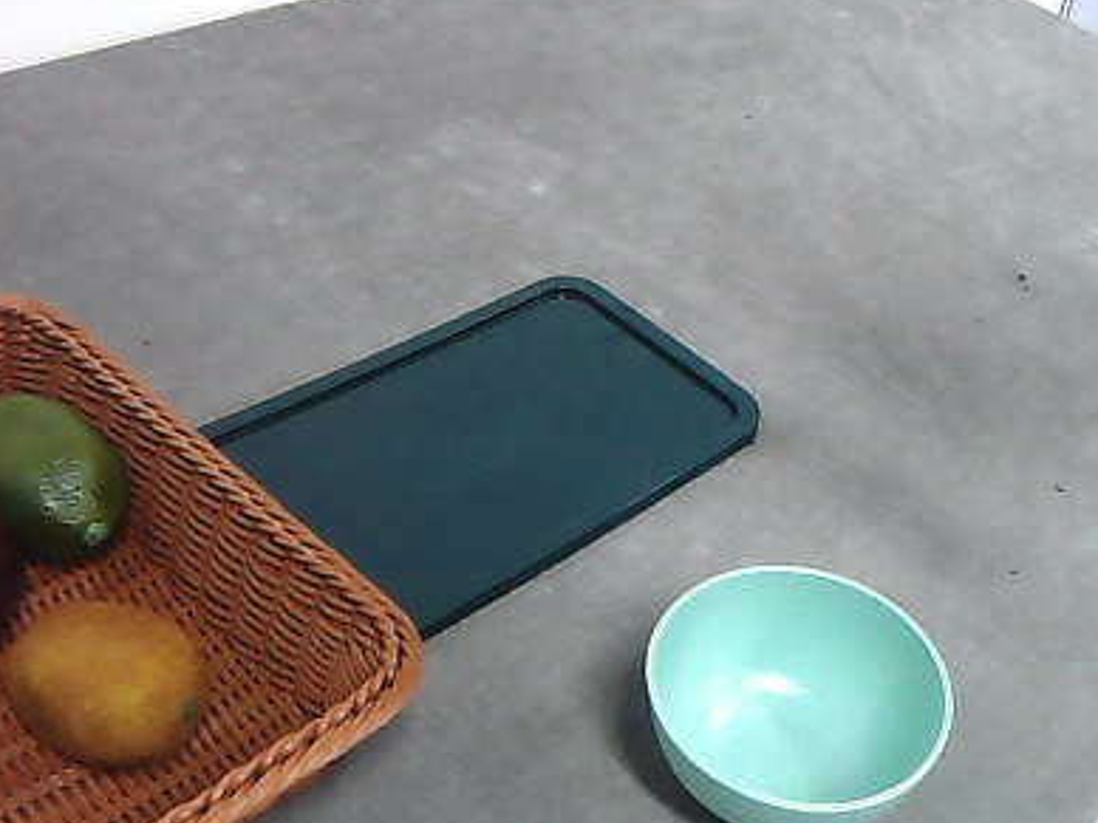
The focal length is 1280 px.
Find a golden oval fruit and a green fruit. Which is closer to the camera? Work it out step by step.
Golden oval fruit: pixel (106, 683), depth ≈ 44.5 cm
Green fruit: pixel (41, 470), depth ≈ 50.0 cm
Compare the depths: 44.5 < 50.0
Closer to the camera: golden oval fruit
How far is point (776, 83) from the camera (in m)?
0.944
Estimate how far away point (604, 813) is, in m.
0.504
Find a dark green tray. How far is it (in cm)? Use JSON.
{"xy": [485, 436], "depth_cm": 63.7}
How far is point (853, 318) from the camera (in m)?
0.758
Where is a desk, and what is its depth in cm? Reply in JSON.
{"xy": [980, 425], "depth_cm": 70.5}
